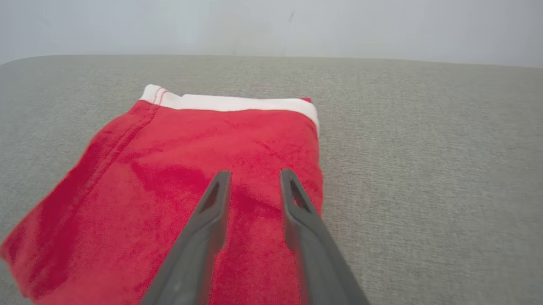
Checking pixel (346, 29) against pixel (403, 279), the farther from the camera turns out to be pixel (346, 29).
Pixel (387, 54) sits 47.2 cm from the camera.
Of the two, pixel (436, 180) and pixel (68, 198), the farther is pixel (436, 180).
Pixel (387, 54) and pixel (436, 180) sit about 36.4 cm from each other.
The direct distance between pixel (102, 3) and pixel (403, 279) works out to 67.2 cm.
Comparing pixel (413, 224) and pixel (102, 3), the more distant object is pixel (102, 3).
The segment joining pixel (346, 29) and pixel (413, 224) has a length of 40.2 cm.
